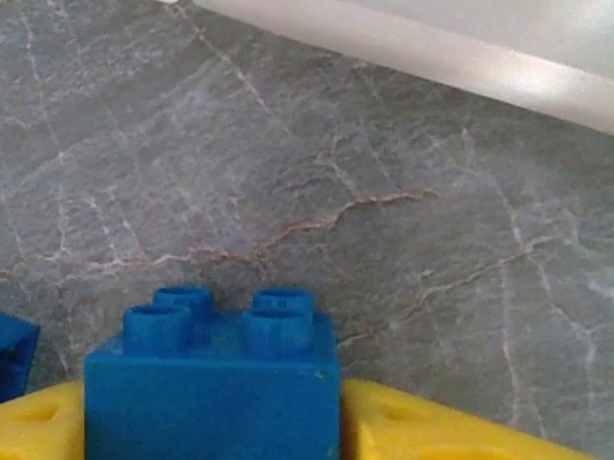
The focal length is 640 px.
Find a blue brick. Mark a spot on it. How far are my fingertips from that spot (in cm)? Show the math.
Where the fingertips would meet: pixel (223, 411), depth ≈ 9.3 cm
Blue brick: pixel (214, 439), depth ≈ 7.7 cm
Forward = object depth - fingertip depth = 7.7 - 9.3 = -1.6 cm
Right of the fingertips ≈ -0.1 cm
Down from the fingertips ≈ -0.3 cm
Distance = √(forward² + right² + down²) = √((-1.6)² + (-0.1)² + (-0.3)²) = 1.6 cm
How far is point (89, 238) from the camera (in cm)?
11.2
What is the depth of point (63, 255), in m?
0.11
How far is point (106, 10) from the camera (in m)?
0.11
